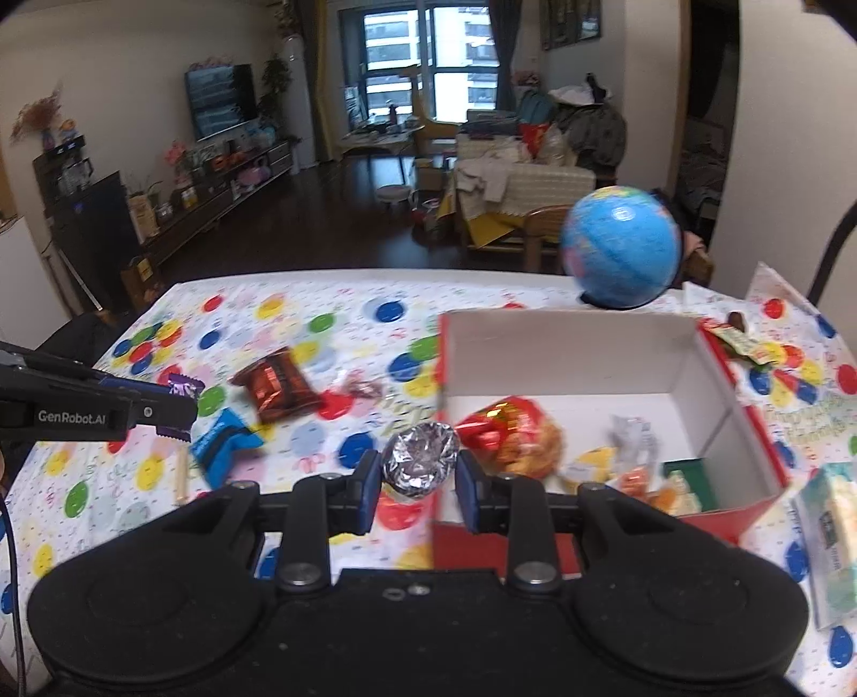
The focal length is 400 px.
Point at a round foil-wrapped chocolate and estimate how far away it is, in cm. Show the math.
Location: (421, 453)
Endpoints: (388, 441), (450, 472)
Size in pixels = √((450 - 388)² + (472 - 441)²) = 69 px
Real size ≈ 2.5 cm
Depth = focal length × real size / size in pixels = 400 × 2.5 / 69 = 14.5 cm
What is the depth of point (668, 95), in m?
1.372
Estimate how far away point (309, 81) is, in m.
3.709
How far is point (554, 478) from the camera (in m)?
0.348
